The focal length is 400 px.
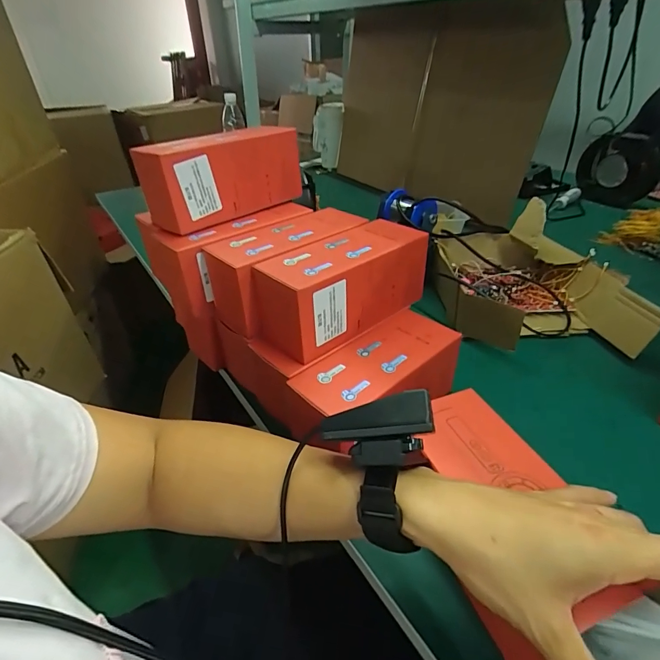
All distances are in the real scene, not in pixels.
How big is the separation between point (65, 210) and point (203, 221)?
50.36 inches

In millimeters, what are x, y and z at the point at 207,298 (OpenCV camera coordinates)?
(-144, -37, 466)

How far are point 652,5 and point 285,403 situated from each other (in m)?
1.159

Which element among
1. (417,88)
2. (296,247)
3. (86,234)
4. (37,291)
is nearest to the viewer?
(296,247)

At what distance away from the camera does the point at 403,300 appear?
0.459 m

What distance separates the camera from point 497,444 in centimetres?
32.1

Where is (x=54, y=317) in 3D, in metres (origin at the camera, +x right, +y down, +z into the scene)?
(-0.638, -0.030, 0.922)

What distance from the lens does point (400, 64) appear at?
0.952 metres

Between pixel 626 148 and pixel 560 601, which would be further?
pixel 626 148

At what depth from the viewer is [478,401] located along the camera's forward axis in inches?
14.27

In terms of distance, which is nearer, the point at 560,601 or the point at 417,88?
the point at 560,601

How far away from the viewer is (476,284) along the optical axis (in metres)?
0.627

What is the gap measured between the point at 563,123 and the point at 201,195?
1.066 meters

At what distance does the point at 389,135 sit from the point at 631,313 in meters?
1.021

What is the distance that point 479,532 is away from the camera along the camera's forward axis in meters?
0.213

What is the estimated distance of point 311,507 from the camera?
0.848ft

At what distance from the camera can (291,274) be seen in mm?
380

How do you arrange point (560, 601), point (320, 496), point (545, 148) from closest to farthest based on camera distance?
point (560, 601) < point (320, 496) < point (545, 148)

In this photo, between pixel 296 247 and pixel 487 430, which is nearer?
pixel 487 430

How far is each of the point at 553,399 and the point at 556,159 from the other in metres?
1.024

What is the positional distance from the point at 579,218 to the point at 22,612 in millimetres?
1065

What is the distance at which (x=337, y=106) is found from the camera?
3.984ft

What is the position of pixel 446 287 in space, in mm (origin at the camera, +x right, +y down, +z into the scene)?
(165, -60, 564)
